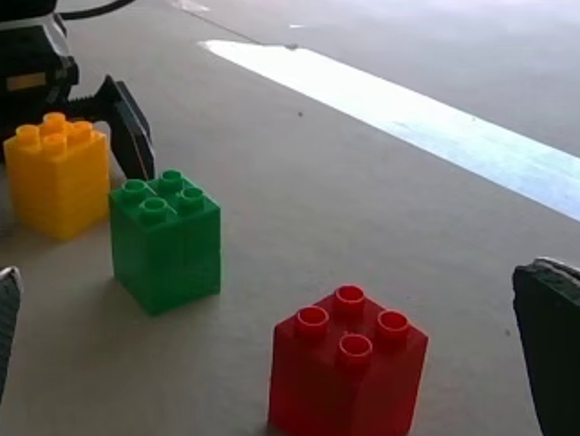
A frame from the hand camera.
the spot at (210, 154) vs the spot at (253, 259) nearer	the spot at (253, 259)
est. distance the spot at (253, 259) to the spot at (150, 196)	2.2 inches
depth of the spot at (150, 196)	10.3 inches
less depth (the spot at (347, 104) vs the spot at (499, 44))	the spot at (347, 104)
the spot at (98, 199) camera depth	12.2 inches
the spot at (575, 174) observed depth	14.6 inches
the spot at (347, 104) → the spot at (98, 199) length	7.2 inches
